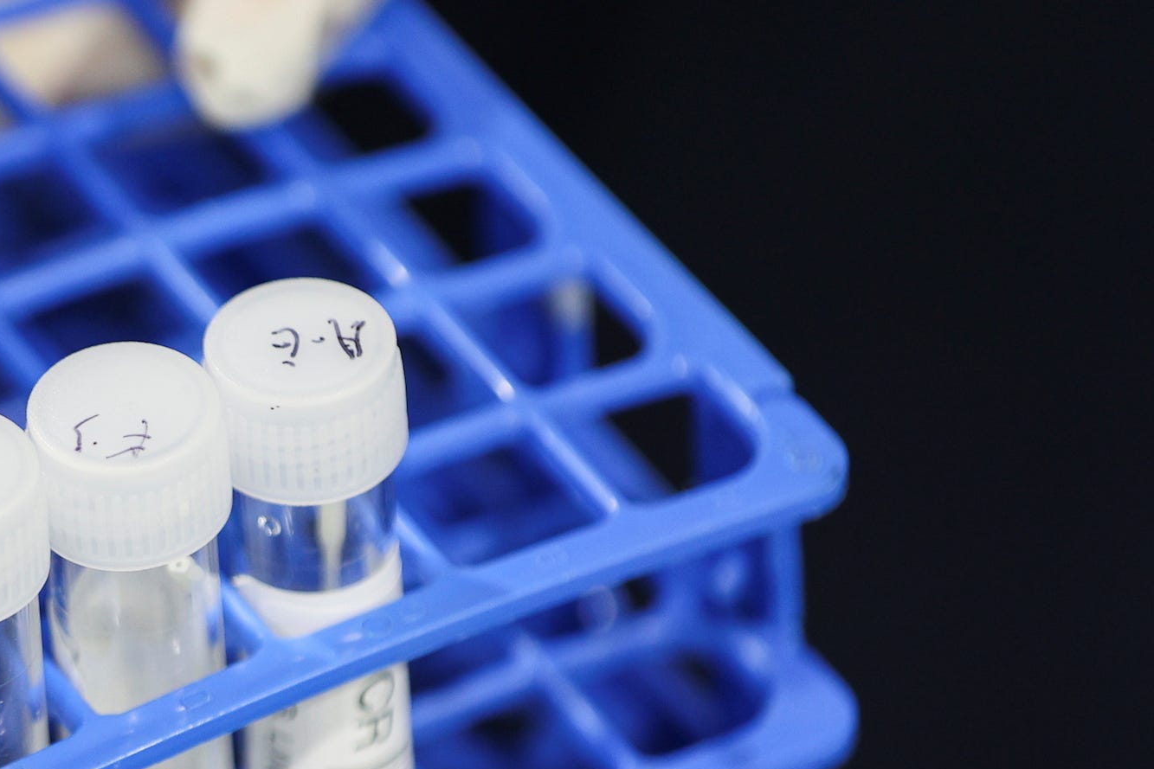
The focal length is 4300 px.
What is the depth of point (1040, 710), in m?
0.49
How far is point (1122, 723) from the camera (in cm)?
48.8
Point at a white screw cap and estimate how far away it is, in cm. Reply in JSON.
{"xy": [131, 454], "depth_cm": 37.8}
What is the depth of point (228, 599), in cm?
39.7
